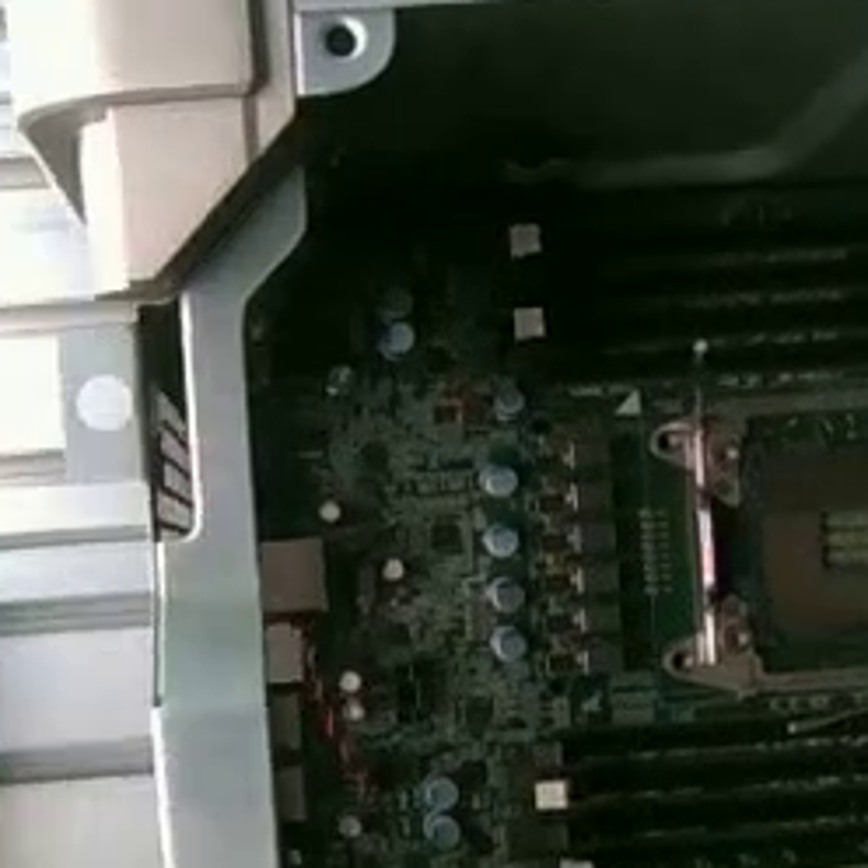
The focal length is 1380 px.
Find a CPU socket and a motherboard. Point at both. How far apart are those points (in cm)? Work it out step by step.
CPU socket: pixel (855, 509), depth ≈ 35.3 cm
Motherboard: pixel (831, 614), depth ≈ 35.3 cm
Difference across the image ≈ 2.8 cm
Depth difference = 35.3 - 35.3 = 0.0 cm
Straight-line distance = sqrt(difference across the image^2 + depth difference^2) = sqrt(2.8^2 + 0.0^2) = 2.8 cm
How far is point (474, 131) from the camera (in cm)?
29.1
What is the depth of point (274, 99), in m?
0.203
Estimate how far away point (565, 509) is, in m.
0.351
